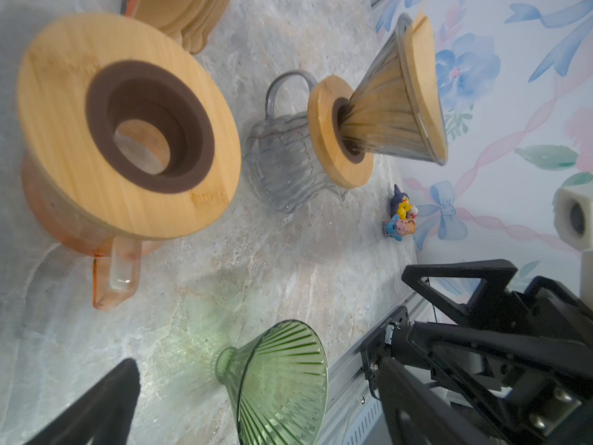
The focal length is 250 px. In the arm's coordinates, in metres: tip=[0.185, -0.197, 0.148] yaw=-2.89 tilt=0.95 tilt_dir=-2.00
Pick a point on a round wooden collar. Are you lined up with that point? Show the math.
Round wooden collar: at (105, 71)
Where the gripper would land if it went straight down: (142, 328)
Gap right in the image ≈ -0.057 m
Gap up in the image ≈ 0.115 m
Image right, in the arm's axes = (cos(yaw), sin(yaw)) = (cos(-2.89), sin(-2.89)) = (-0.969, -0.249)
Image up, in the arm's axes = (-sin(yaw), cos(yaw)) = (0.249, -0.969)
Move = gap right × image right + gap up × image up = -0.057 × (-0.969, -0.249) + 0.115 × (0.249, -0.969) = (0.084, -0.097) m
Target = tip + move = (0.185, -0.197) + (0.084, -0.097) = (0.269, -0.294) m
Length of the move = √(0.084² + (-0.097)²) = 0.128 m
Lined up (within 0.02 m)? 0.128 ≥ 0.02, so no
